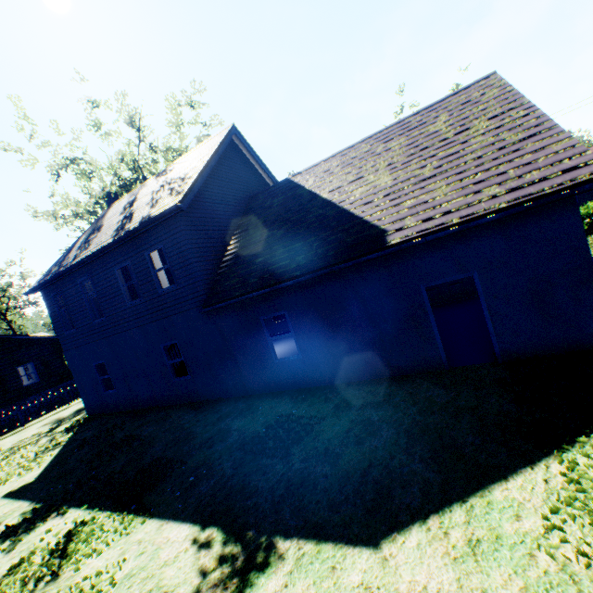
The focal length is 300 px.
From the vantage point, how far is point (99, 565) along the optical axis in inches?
189

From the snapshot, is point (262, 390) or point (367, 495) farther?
point (262, 390)

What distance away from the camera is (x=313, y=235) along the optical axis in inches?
368

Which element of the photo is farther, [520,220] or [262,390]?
[262,390]

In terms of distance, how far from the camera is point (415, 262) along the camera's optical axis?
7.36 metres

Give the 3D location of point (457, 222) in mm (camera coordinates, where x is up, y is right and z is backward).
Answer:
(1642, 3584, -6609)

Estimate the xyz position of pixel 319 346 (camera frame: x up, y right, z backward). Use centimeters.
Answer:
(-149, 68, -893)

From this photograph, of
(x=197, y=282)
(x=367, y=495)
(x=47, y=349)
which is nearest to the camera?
(x=367, y=495)

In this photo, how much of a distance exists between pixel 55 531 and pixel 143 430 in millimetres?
4314

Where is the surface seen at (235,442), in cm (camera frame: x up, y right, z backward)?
(-363, -151, -738)

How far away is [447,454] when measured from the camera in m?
4.72

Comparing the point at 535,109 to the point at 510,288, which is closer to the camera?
the point at 510,288

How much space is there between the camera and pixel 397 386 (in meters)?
7.51

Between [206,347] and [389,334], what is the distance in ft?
21.5

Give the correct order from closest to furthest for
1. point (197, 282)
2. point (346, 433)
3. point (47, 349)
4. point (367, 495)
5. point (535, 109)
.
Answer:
point (367, 495) → point (346, 433) → point (535, 109) → point (197, 282) → point (47, 349)

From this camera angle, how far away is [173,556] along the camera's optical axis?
14.8 feet

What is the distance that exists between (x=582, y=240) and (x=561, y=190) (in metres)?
1.12

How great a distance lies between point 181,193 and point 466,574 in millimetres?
11417

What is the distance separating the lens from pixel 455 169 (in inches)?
307

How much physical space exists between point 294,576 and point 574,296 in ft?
23.8

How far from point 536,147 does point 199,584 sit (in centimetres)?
1026

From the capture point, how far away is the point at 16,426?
17.5m

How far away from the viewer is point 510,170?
22.1 feet
